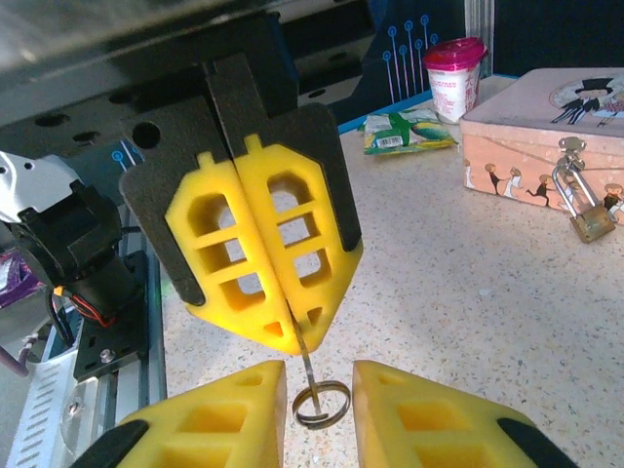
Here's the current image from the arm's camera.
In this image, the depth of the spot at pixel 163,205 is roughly 8.9 cm.
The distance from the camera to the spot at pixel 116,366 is 35.9 cm.
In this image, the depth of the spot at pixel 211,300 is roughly 10.0 cm.
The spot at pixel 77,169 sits 64.4 cm from the camera.
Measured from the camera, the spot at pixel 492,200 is 43.1 cm away.
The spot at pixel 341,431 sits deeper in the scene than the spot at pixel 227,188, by 17.1 cm.
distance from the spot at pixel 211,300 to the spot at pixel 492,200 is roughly 40.8 cm
